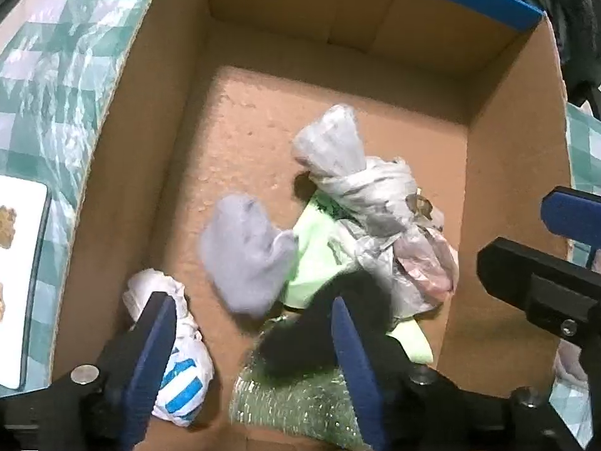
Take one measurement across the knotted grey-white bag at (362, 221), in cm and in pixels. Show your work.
Physical span ≈ 6.5 cm
Edges: (332, 243), (416, 184)
Apparent span = √((416 - 332)² + (243 - 184)²) = 103 px
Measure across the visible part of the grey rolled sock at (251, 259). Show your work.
Physical span ≈ 5.5 cm
Edges: (200, 235), (287, 276)
Apparent span = √((287 - 200)² + (276 - 235)²) = 96 px
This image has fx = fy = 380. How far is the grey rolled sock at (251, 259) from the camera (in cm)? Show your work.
Distance = focal length × physical span / apparent span = 380 × 5.5 / 96 = 21.8 cm
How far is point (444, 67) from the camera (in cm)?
26.0
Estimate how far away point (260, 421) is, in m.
0.22
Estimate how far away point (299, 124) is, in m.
0.27
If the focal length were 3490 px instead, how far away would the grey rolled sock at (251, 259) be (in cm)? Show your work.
Distance = focal length × physical span / apparent span = 3490 × 5.5 / 96 = 199.9 cm
